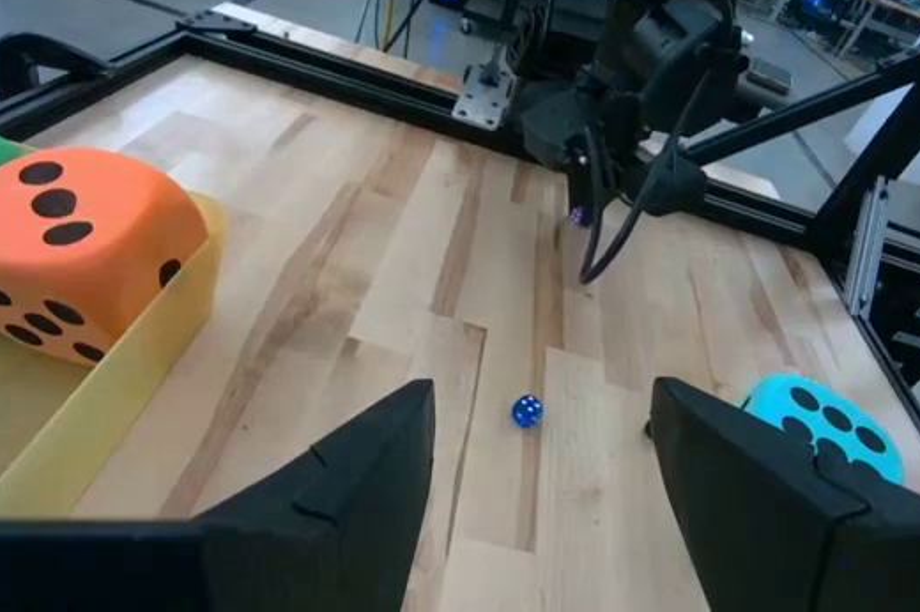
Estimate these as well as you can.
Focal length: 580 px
Operator: In the camera's view, shifting the gripper which way, right or left, would widen the sideways gap to the orange die located at column 73, row 232?
Robot: Right.
Operator: Turning the photo 90 degrees so its right edge becomes the bottom, would the orange die located at column 73, row 232 be below or above the gripper?
Robot: Above.
Operator: Of the two sideways gaps around the yellow tray located at column 25, row 455, is the gap to the left border the larger one?
Robot: No.
Operator: From the camera's view, does putting your hand on the right side of the small blue die located at column 529, row 407 and pushing move the small blue die located at column 529, row 407 toward the teal die located at column 793, row 402?
Robot: No.
